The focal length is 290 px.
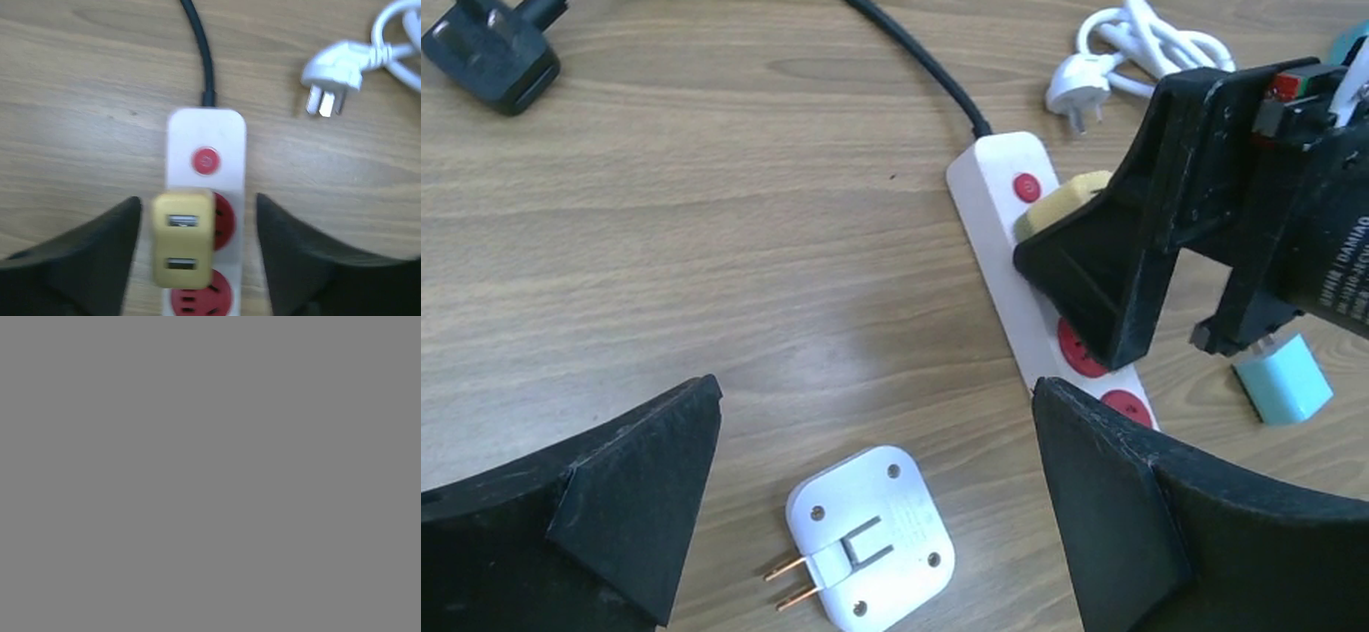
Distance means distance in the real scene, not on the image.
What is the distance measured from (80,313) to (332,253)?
0.071 metres

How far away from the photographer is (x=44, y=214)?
7.61 inches

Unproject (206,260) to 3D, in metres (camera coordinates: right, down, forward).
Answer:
(-0.002, 0.043, 0.118)

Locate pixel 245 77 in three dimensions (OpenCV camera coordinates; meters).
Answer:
(0.024, -0.055, 0.197)

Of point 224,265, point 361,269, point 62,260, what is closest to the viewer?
point 361,269

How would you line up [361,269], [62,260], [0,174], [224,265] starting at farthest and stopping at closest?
[0,174], [224,265], [62,260], [361,269]

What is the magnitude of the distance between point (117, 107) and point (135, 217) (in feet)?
0.297

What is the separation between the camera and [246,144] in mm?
196

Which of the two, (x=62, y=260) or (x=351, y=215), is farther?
(x=351, y=215)

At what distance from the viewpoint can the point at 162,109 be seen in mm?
196

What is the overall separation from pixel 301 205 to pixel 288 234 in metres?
0.114

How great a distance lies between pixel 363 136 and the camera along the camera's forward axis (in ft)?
0.650

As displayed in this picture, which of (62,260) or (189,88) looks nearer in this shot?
(62,260)

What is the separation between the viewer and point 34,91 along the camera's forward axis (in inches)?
7.65

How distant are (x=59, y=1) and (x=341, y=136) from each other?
8.50 inches

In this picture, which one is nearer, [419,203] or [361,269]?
[361,269]

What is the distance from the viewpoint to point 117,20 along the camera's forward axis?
19.6 cm

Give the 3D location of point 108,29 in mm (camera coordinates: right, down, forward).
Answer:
(-70, -88, 196)

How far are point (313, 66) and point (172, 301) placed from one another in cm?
16.3

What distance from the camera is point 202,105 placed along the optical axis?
0.188 m

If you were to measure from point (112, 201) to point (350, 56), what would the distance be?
17.7cm

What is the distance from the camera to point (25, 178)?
19.3cm

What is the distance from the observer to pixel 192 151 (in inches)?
6.54
